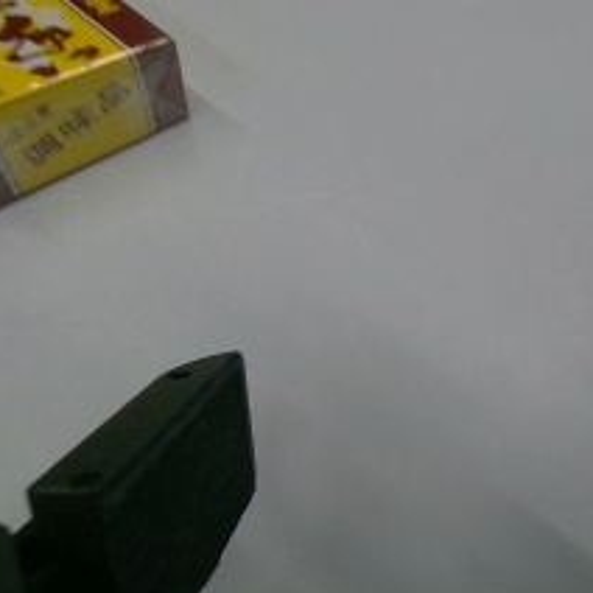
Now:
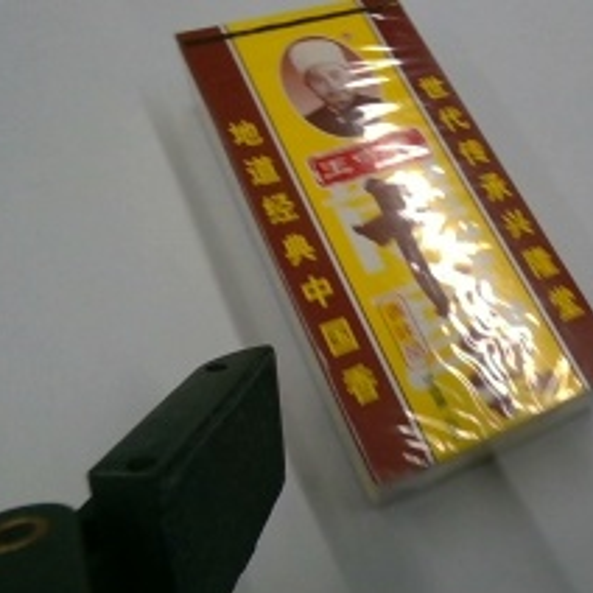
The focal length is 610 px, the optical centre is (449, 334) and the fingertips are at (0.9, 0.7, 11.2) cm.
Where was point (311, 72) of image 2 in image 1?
out of view
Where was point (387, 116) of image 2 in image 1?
out of view
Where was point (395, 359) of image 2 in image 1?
out of view
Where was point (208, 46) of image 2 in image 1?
out of view
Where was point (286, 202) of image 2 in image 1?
out of view
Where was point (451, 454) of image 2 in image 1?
out of view
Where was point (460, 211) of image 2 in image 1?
out of view
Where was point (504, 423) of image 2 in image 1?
[47, 82]
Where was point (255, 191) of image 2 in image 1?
out of view
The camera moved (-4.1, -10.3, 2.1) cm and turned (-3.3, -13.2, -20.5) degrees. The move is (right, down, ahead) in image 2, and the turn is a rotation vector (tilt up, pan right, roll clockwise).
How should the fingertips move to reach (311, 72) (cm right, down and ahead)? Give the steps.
In image 1: out of view, so can't triangulate
Estimated depth ≈ 14.9 cm
Right of the camera = (x − centre x) × depth ÷ focal length = (311 − 449) × 14.9 ÷ 610 = -3.4 cm
Down from the camera = (y − centre y) × depth ÷ focal length = (72 − 334) × 14.9 ÷ 610 = -6.4 cm
Offset = (right, down, depth) − fingertips = (-3.4, -6.4, 14.9) − (0.9, 0.7, 11.2) = (-4.3, -7.1, 3.7) cm
Between the fingers? no
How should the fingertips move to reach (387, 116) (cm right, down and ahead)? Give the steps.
In image 1: out of view, so can't triangulate
Estimated depth ≈ 14.8 cm
Right of the camera = (x − centre x) × depth ÷ focal length = (387 − 449) × 14.8 ÷ 610 = -1.5 cm
Down from the camera = (y − centre y) × depth ÷ focal length = (116 − 334) × 14.8 ÷ 610 = -5.3 cm
Offset = (right, down, depth) − fingertips = (-1.5, -5.3, 14.8) − (0.9, 0.7, 11.2) = (-2.4, -6.0, 3.6) cm
Between the fingers? no
